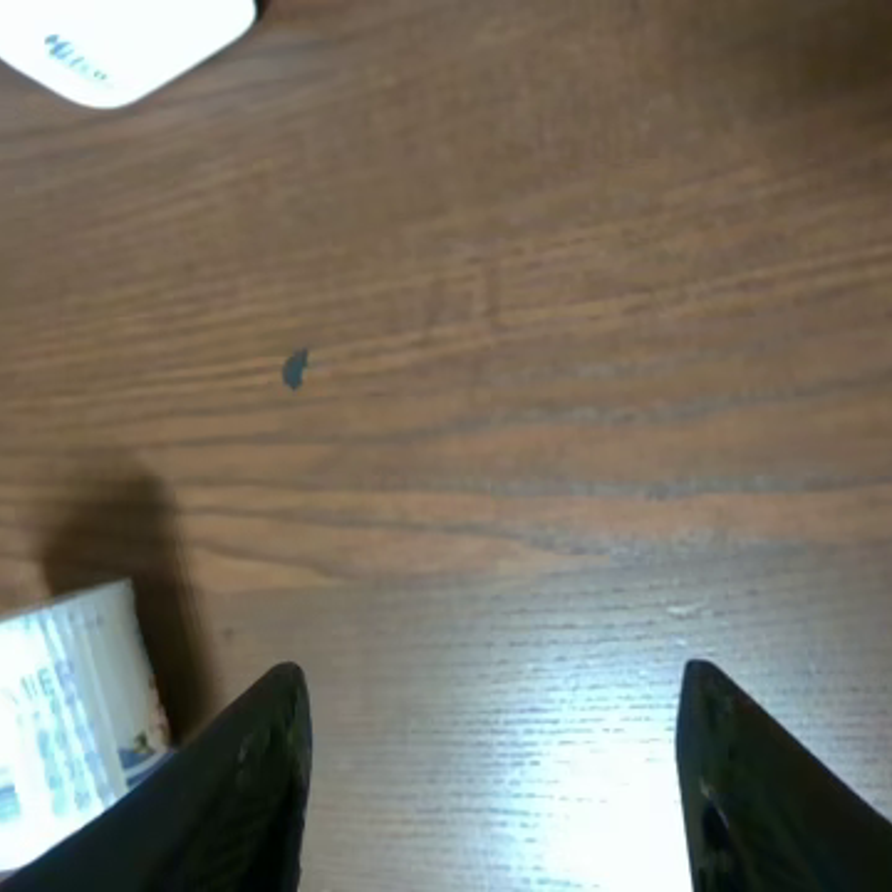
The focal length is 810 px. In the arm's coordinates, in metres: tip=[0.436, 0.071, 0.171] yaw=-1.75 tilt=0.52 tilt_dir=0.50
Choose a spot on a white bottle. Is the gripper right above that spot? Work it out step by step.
White bottle: pixel (102, 48)
Spot straight below the gripper: (669, 532)
Error right in the picture ~ -0.199 m
Error up in the picture ~ 0.171 m
Picture right, in the arm's axes = (cos(yaw), sin(yaw)) = (cos(-1.75), sin(-1.75)) = (-0.178, -0.984)
Picture up, in the arm's axes = (-sin(yaw), cos(yaw)) = (0.984, -0.178)
Move = error right * picture right + error up * picture up = -0.199 * (-0.178, -0.984) + 0.171 * (0.984, -0.178) = (0.204, 0.165) m
New position = tip + move = (0.436, 0.071) + (0.204, 0.165) = (0.640, 0.236) m
Length of the move = sqrt(0.204**2 + 0.165**2) = 0.262 m
Lined up (within 0.02 m)? 0.262 >= 0.02, so no
